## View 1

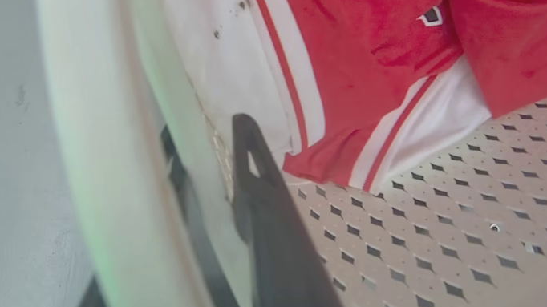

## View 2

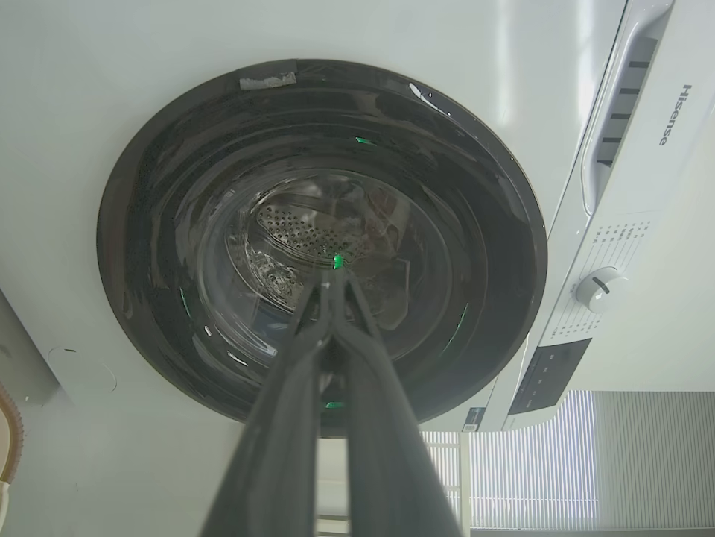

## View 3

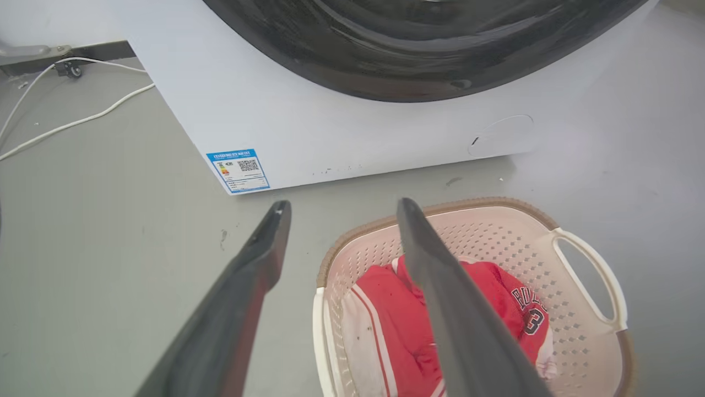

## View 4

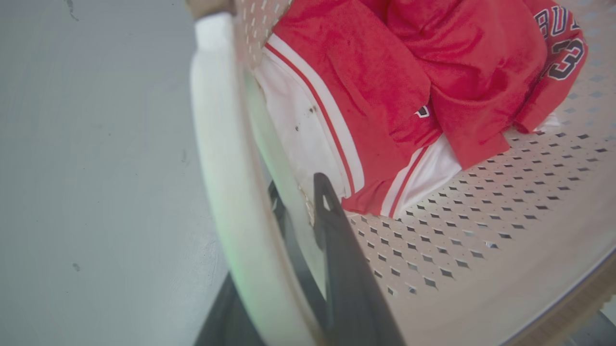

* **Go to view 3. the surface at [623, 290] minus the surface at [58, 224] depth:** -3.3 inches
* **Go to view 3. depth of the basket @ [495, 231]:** 14.8 inches
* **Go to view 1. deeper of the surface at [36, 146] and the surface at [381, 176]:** the surface at [36, 146]
